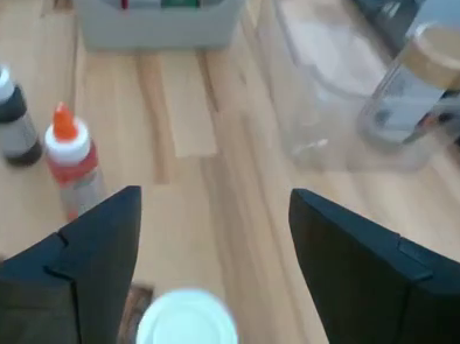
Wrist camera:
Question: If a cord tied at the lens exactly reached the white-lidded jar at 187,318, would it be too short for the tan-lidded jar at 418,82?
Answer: Yes

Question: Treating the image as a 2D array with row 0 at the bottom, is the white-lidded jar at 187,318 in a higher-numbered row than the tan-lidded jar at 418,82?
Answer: No

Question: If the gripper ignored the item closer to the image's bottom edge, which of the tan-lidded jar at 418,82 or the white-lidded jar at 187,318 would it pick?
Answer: The tan-lidded jar

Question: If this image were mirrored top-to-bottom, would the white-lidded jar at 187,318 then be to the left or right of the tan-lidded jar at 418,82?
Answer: Left

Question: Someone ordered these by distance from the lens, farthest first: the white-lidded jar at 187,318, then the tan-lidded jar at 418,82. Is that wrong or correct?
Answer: Wrong

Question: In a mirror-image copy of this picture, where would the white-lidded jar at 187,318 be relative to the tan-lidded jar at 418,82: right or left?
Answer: Right

